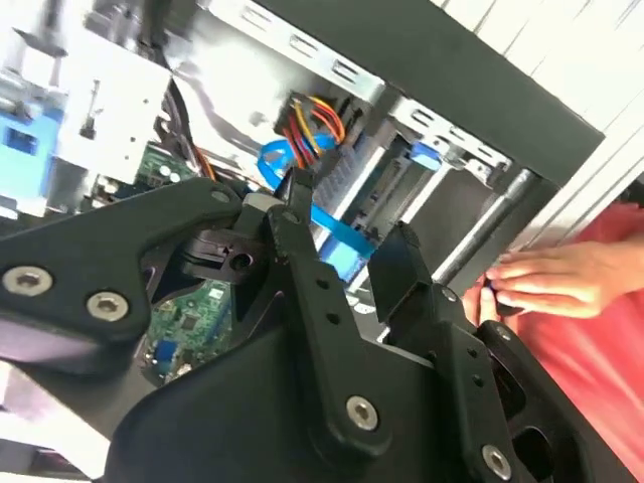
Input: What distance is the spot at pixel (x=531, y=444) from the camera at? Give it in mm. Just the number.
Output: 92
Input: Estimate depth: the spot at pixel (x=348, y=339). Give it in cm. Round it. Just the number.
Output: 8
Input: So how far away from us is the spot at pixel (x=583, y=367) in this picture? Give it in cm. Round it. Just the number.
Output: 64
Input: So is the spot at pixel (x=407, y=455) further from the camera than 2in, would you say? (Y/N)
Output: Y
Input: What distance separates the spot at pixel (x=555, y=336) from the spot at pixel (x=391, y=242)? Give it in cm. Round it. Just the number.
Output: 66
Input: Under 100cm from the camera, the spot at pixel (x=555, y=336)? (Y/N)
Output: Y
